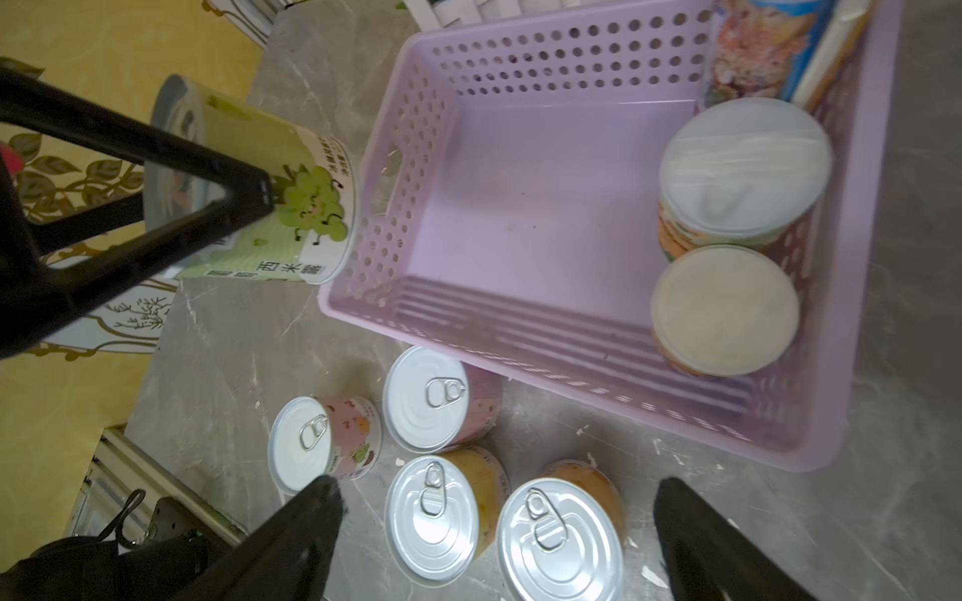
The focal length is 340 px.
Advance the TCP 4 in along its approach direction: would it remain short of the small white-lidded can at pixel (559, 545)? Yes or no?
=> no
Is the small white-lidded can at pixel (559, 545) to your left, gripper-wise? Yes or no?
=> no
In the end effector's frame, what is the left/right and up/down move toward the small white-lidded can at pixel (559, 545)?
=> right by 1.5 in, then down by 4.8 in
